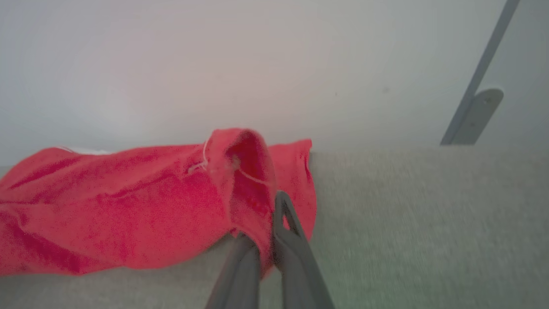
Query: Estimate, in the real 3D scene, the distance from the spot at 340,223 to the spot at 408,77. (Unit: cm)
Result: about 20.2 centimetres
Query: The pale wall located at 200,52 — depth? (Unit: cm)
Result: about 27.8 centimetres
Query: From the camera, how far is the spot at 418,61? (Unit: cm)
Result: about 27.7 centimetres
